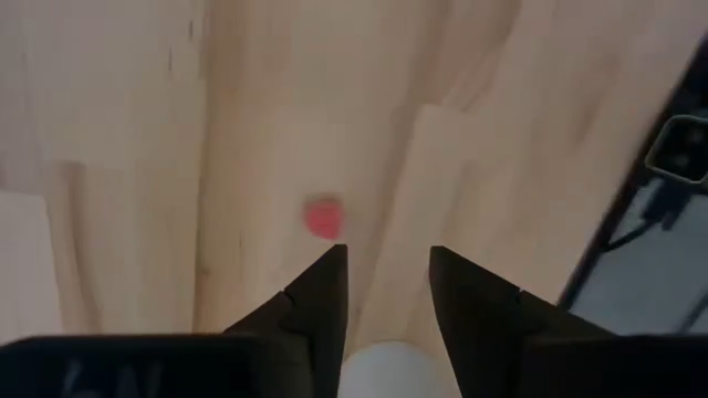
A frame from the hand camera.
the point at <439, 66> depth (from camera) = 234 millimetres
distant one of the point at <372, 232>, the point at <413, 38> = the point at <372, 232>
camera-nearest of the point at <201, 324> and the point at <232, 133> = the point at <232, 133>
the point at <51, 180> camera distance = 223 millimetres
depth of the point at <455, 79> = 239 millimetres
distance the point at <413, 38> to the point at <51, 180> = 245 millimetres
